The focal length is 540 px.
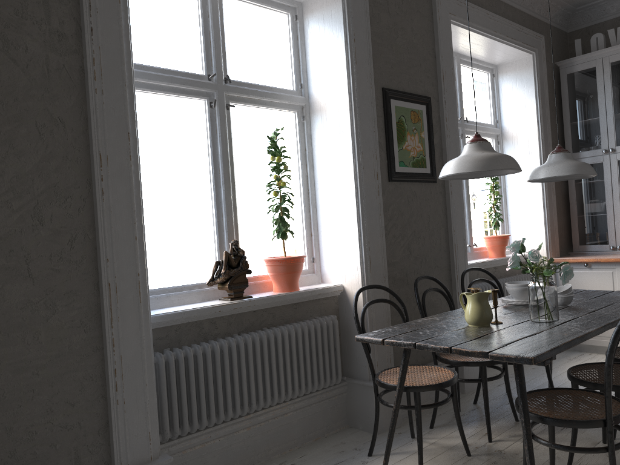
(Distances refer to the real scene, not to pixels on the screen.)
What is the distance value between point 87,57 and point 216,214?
3.67ft

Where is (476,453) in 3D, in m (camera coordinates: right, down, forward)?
(0.76, 1.18, 2.87)

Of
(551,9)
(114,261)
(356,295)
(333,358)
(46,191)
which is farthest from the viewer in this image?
(551,9)

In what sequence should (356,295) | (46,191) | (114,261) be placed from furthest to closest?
(356,295) → (114,261) → (46,191)

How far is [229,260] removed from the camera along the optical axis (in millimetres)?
2913

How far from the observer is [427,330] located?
8.55 ft

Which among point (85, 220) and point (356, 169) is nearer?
point (85, 220)

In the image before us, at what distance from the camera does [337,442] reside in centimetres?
316

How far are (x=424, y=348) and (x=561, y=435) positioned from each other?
1.32m

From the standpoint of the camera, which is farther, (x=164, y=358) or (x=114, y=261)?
(x=164, y=358)

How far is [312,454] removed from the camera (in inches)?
118

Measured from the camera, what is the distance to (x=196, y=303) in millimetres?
2872

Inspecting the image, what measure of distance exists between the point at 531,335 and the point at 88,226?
1.93 m

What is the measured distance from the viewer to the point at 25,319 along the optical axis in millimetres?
2018

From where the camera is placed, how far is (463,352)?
2.17m

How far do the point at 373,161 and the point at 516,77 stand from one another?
255 cm

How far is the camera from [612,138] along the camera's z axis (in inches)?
195

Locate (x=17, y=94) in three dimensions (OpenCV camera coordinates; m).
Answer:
(-1.20, -0.53, 2.04)

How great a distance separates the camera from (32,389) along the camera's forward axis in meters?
2.02

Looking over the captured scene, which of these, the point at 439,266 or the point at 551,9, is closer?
the point at 439,266

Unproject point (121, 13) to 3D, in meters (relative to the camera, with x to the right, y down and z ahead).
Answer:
(-0.91, -0.94, 2.30)

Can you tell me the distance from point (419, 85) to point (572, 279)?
2.38 metres

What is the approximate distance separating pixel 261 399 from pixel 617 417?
1.69 meters
